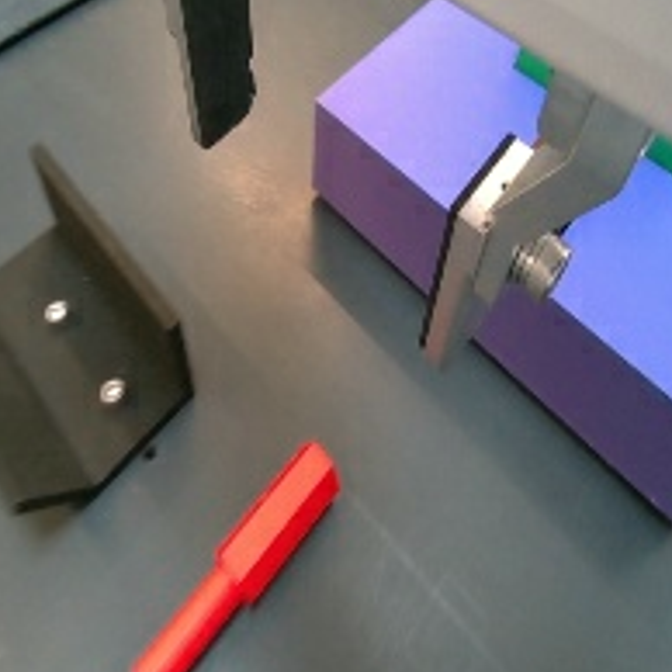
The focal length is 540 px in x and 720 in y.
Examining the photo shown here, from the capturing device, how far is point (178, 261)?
11.95 inches

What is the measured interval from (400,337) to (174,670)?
162 millimetres

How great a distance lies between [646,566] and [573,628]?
0.043 m

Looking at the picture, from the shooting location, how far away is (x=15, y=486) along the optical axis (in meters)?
0.203

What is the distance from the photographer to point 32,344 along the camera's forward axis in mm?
264

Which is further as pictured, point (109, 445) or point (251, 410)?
point (251, 410)

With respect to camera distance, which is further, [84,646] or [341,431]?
[341,431]

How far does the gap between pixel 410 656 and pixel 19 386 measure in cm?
20.0

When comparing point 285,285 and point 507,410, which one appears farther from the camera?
point 285,285

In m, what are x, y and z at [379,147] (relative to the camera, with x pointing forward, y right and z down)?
(0.276, 0.022, -0.072)

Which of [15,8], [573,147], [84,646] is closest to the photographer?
[573,147]

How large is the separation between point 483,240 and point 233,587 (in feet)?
0.514

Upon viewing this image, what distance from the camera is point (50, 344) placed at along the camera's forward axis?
265 millimetres

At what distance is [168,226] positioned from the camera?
0.314 metres

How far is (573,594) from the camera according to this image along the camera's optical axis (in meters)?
0.242

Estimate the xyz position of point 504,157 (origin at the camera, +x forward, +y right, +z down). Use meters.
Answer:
(0.114, 0.035, -0.028)

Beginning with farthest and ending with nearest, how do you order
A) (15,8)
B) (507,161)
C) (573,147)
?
(15,8) > (507,161) > (573,147)

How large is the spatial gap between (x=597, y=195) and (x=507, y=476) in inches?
7.32

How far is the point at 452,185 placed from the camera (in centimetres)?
26.8

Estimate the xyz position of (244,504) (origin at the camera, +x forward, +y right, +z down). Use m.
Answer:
(0.247, -0.042, 0.058)

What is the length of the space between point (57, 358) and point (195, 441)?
0.079 m

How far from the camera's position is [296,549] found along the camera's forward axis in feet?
0.787

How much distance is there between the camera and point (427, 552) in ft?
0.802
